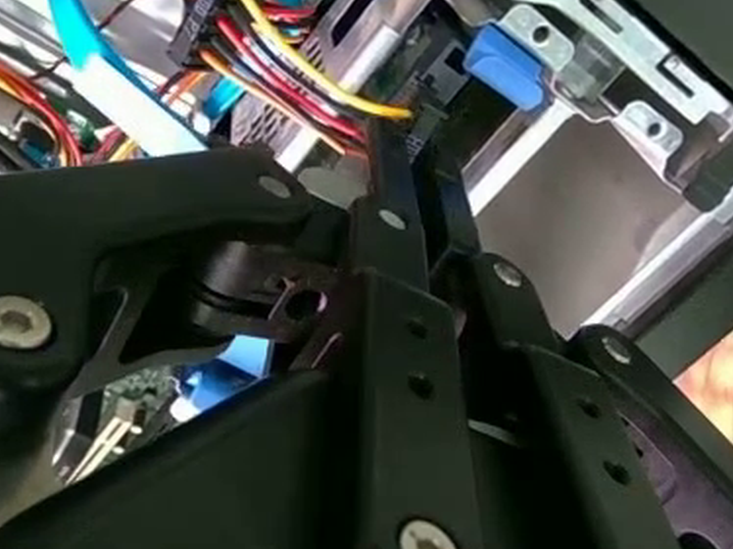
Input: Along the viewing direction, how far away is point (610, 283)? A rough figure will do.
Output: 194mm
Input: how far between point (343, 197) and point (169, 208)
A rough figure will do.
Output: 45mm
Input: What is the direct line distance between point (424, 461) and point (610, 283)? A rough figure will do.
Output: 132mm
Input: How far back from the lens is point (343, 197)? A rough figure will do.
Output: 136mm
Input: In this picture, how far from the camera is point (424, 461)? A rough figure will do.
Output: 76mm
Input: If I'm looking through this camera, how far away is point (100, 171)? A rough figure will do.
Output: 96mm
